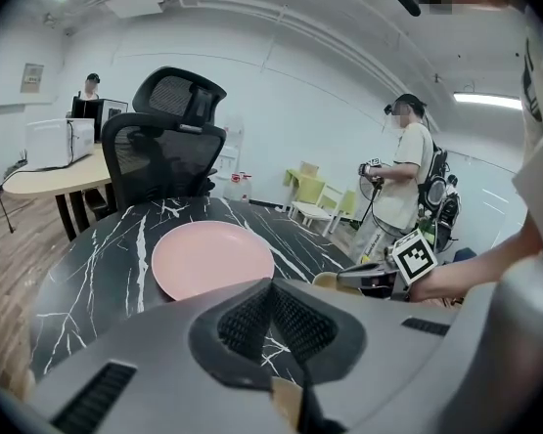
What's the distance to the spot at pixel (364, 85) from the camera position? (in feet)
6.0ft from the camera.
closer one? the spot at pixel (354, 226) / the spot at pixel (295, 204)
It's the spot at pixel (295, 204).
Compute the depth of the spot at pixel (255, 199) in camera coordinates. (in feet)
Approximately 8.0ft.
So which is further, the spot at pixel (298, 339) or the spot at pixel (360, 201)?
The spot at pixel (360, 201), by depth.
Give me the depth of the spot at pixel (365, 110). (in feet)
The spot at pixel (365, 110) sits about 6.7ft away.
Please compute the straight-line distance between the spot at pixel (365, 110) and the spot at pixel (354, 226). (in feet)
Around 7.5ft.
